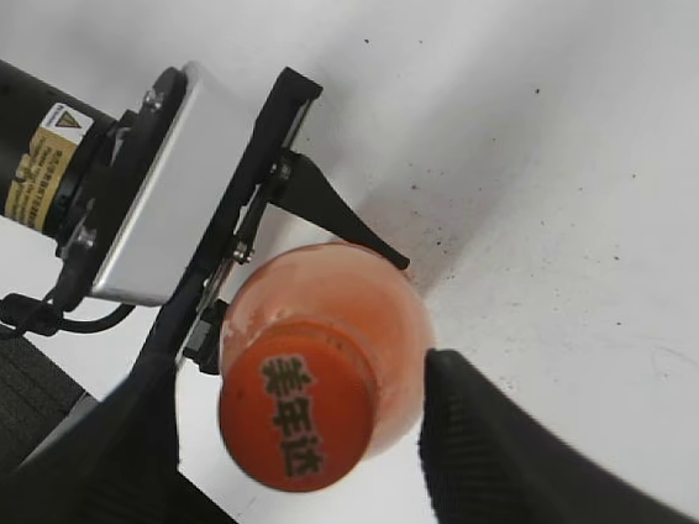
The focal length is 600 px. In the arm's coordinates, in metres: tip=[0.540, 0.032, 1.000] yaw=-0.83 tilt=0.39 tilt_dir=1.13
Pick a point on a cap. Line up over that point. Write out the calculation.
Cap: pixel (298, 409)
Where the gripper would land: (300, 401)
Error right in the picture ≈ 0.001 m
Error up in the picture ≈ 0.002 m
Picture right, in the arm's axes = (cos(yaw), sin(yaw)) = (cos(-0.83), sin(-0.83)) = (0.675, -0.738)
Picture up, in the arm's axes = (-sin(yaw), cos(yaw)) = (0.738, 0.675)
Move = error right * picture right + error up * picture up = 0.001 * (0.675, -0.738) + 0.002 * (0.738, 0.675) = (0.002, 0.001) m
Goal = tip + move = (0.540, 0.032) + (0.002, 0.001) = (0.542, 0.033) m
Length of the move = sqrt(0.002^2 + 0.001^2) = 0.002 m
Already lined up (within 0.02 m)? 0.002 < 0.02, so yes
